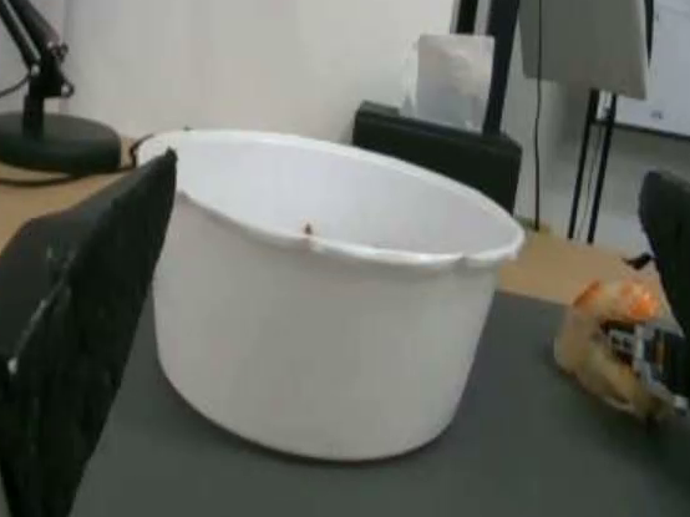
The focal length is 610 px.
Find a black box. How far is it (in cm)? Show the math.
Position in the image: (482, 161)
Opposite edges: (359, 109), (517, 178)
Size in pixels = √((517 − 359)² + (178 − 109)²) = 172 px
Actual size ≈ 19.6 cm
Depth = focal length × actual size ÷ size in pixels = 610 × 19.6 ÷ 172 = 69.5 cm
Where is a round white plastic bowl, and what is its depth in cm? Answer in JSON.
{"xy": [329, 270], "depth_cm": 27.4}
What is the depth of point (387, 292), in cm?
28.0
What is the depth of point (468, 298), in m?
0.31
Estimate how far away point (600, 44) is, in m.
1.85
